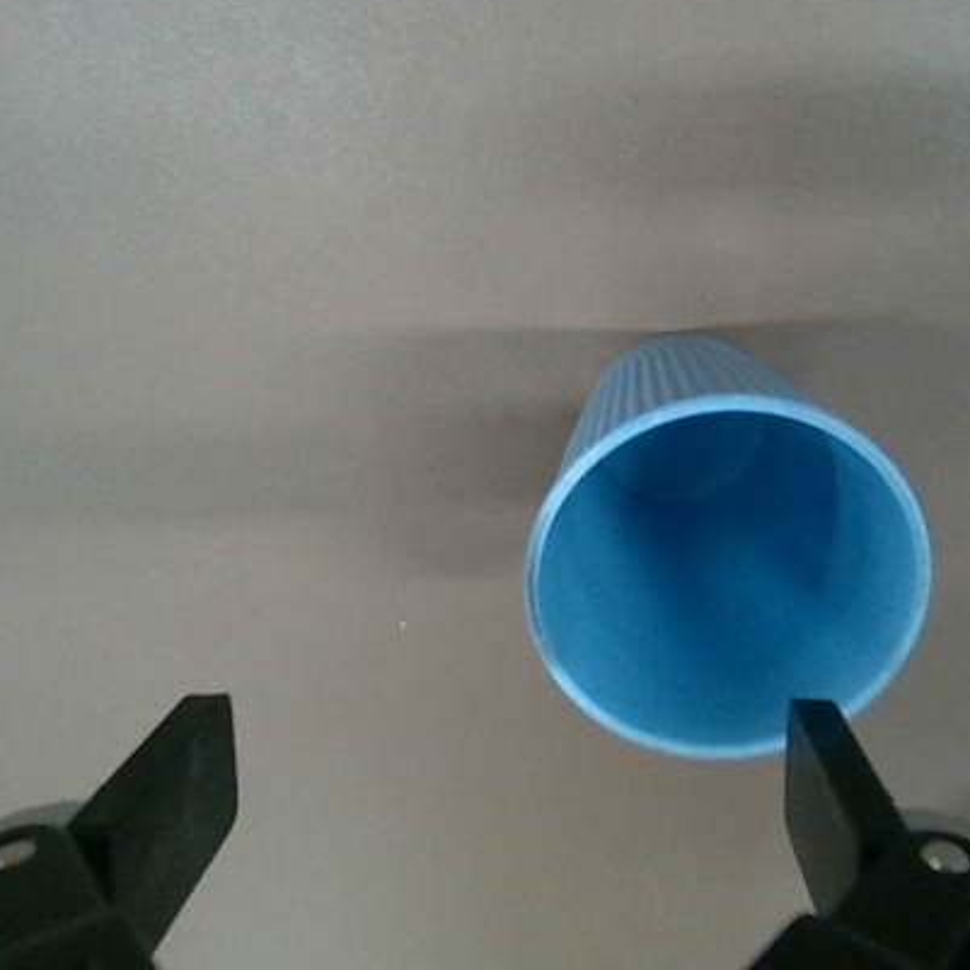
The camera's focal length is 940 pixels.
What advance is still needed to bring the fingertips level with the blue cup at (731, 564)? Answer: The blue cup at (731, 564): 9.9 cm.
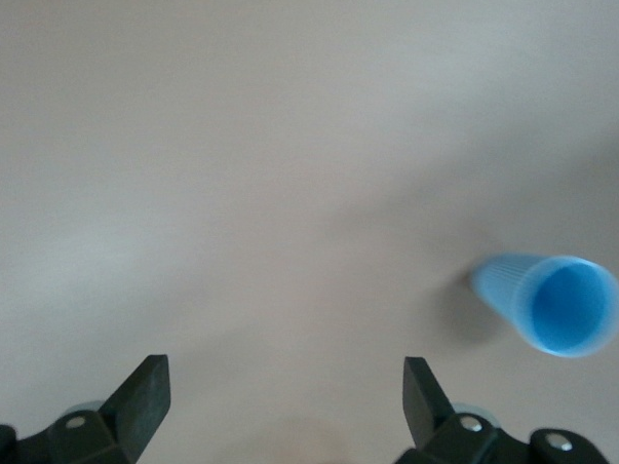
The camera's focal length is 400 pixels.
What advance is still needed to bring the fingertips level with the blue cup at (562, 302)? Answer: The blue cup at (562, 302): 21.1 cm.
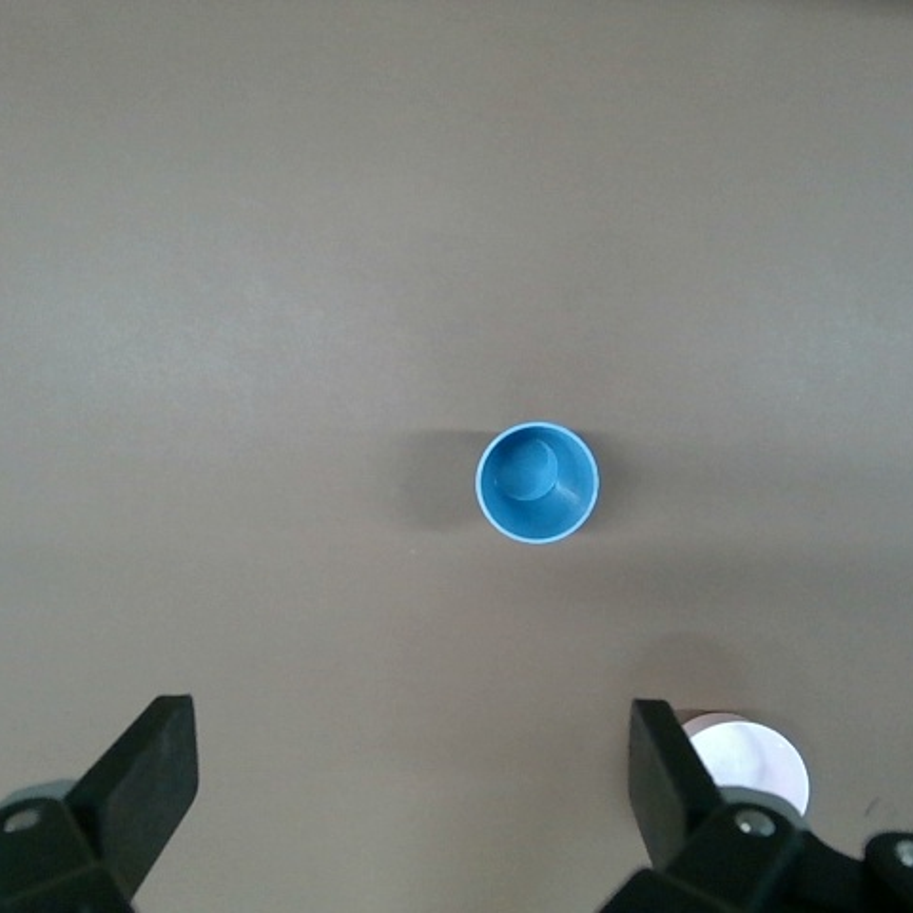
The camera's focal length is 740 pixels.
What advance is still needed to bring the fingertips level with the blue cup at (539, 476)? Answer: The blue cup at (539, 476): 44.0 cm.
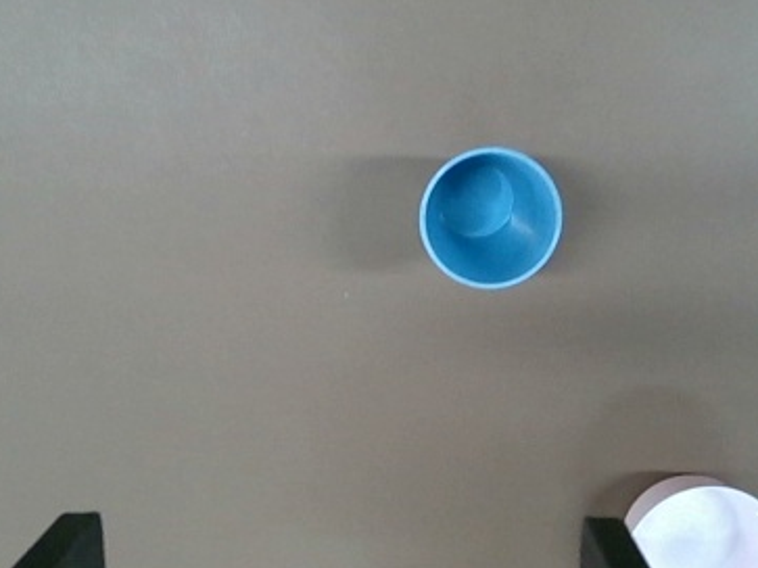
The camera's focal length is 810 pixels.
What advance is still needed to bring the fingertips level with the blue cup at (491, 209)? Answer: The blue cup at (491, 209): 41.4 cm.
